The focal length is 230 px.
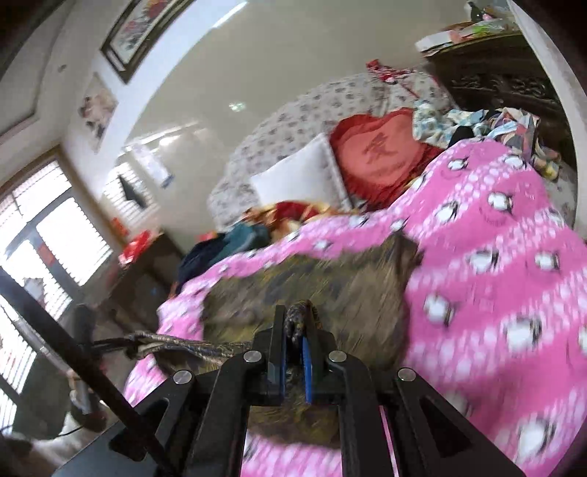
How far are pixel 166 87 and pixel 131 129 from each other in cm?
54.8

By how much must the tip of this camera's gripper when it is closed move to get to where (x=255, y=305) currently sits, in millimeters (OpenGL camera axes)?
(-59, -54, -251)

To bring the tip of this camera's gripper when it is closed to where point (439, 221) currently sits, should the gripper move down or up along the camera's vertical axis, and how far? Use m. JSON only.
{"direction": "up", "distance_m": 0.093}

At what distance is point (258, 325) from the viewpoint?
37.3cm

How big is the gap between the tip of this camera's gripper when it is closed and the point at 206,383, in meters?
0.069

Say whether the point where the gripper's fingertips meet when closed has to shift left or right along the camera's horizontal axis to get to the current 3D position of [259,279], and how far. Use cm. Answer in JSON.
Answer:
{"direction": "left", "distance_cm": 6.3}

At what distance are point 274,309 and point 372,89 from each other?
0.877 meters

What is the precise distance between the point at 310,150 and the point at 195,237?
1.438m

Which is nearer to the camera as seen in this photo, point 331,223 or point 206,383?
point 206,383

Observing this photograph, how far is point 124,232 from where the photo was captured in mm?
2188

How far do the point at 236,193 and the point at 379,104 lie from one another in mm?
803

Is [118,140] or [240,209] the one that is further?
[118,140]

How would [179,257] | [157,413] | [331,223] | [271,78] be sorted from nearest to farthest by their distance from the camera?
[157,413]
[331,223]
[271,78]
[179,257]

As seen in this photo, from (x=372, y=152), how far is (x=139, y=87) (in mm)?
1701

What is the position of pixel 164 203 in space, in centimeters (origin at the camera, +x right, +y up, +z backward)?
(-109.5, 43.6, -174.1)

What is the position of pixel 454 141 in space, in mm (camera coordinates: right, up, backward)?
(429, 290, -418)

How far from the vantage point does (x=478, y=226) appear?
0.841 feet

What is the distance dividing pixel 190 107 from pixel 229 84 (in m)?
0.333

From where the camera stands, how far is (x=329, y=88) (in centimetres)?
73.8

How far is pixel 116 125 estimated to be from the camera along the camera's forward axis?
1.295 m

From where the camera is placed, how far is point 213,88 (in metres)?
1.014

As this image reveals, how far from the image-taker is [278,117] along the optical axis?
876 mm

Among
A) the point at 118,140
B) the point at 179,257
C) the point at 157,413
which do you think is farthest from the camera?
the point at 179,257

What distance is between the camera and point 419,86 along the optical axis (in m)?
0.581

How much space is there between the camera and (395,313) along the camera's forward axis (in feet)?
0.771

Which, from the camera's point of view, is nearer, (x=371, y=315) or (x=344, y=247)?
(x=371, y=315)

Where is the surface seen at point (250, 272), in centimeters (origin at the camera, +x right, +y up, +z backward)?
(-11.8, -5.8, -66.7)
